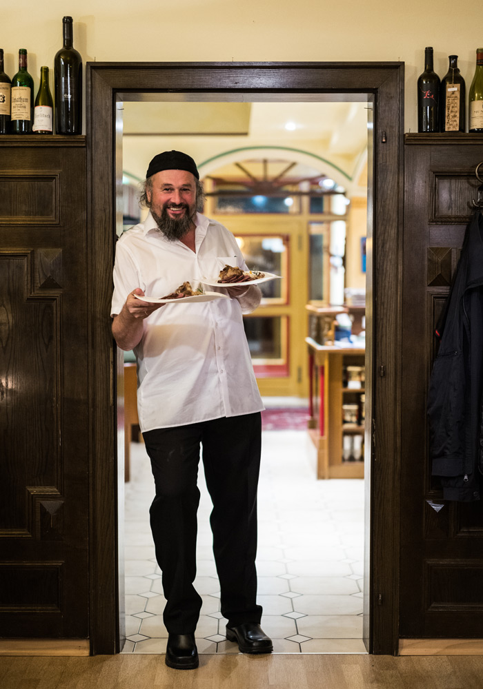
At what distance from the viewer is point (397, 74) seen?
8.77ft

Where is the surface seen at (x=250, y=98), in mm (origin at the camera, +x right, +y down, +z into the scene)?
(33, -940, 2775)

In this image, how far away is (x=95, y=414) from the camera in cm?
276

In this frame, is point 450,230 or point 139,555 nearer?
point 450,230

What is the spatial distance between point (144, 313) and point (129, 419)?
356 centimetres

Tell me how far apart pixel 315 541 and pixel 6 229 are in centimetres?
262

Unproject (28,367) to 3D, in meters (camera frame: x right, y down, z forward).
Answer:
(-0.81, 0.09, 2.77)

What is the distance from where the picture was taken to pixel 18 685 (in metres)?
2.55

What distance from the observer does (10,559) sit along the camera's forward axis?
279 cm

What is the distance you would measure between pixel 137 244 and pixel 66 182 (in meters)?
0.35

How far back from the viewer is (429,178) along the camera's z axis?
8.88ft

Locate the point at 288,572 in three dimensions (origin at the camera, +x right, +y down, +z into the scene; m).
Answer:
(0.24, 1.18, 3.77)

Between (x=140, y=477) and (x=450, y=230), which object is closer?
(x=450, y=230)

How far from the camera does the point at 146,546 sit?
4.19 meters

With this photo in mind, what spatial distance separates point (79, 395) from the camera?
2.76 metres

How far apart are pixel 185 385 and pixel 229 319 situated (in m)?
0.30

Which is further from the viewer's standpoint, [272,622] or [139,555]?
[139,555]

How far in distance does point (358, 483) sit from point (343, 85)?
12.3ft

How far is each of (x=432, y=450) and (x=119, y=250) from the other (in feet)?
4.49

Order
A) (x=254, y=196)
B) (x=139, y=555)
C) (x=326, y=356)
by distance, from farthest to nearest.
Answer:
(x=254, y=196), (x=326, y=356), (x=139, y=555)

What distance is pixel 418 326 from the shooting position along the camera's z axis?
9.02ft

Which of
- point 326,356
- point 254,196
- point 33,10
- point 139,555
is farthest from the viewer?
point 254,196

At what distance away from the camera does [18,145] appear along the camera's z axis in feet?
8.80
